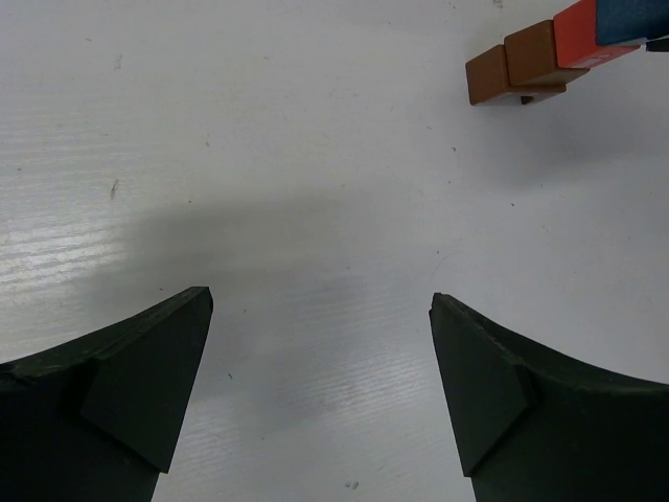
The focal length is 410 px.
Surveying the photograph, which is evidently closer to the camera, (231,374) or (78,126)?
(78,126)

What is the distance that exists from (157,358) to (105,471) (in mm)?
29

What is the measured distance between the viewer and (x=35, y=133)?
0.593 ft

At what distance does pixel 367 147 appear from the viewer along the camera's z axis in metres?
0.248

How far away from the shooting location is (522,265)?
30.1 cm

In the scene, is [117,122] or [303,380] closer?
[117,122]

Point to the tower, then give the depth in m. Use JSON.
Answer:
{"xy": [545, 52], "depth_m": 0.237}

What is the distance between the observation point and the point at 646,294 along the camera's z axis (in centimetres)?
36.2

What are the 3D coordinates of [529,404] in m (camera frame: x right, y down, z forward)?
(0.036, 0.027, 0.074)

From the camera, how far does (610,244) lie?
0.342 m

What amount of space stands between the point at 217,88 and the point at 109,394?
6.79 inches

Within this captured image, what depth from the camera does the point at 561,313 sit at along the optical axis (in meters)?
0.318

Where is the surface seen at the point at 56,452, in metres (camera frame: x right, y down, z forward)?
(-0.048, 0.034, 0.070)

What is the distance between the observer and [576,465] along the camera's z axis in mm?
63

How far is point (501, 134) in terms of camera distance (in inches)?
11.49

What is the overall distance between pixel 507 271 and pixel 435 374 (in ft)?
0.303

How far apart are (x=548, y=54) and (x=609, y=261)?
0.194 meters

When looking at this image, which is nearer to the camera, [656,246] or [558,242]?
[558,242]
